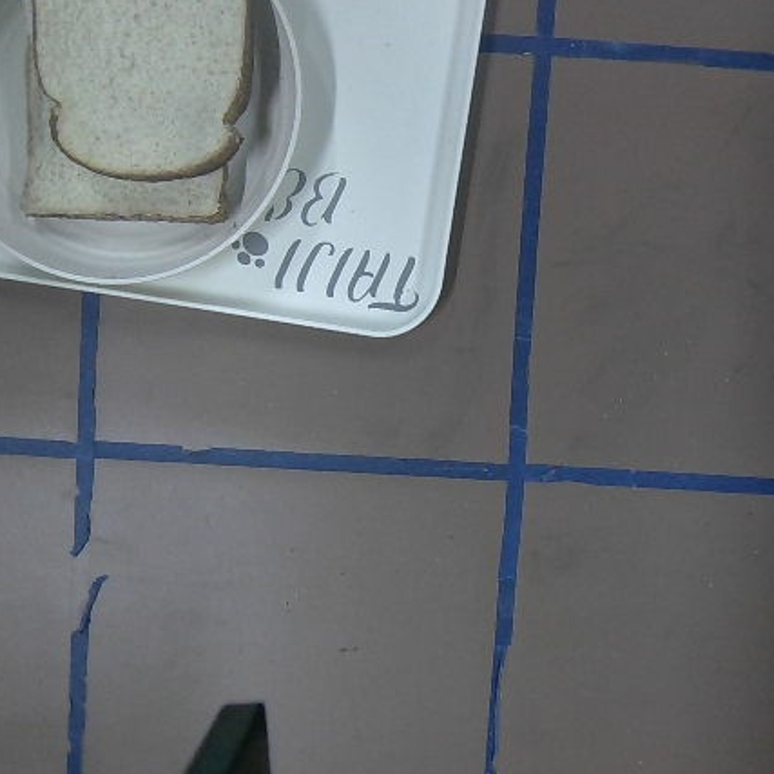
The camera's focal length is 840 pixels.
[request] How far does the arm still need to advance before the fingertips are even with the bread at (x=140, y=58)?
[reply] 28.4 centimetres.
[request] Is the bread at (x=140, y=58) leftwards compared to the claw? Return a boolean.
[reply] True
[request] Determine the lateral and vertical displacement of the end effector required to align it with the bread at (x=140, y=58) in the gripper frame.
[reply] Left 17.1 centimetres and up 20.5 centimetres.
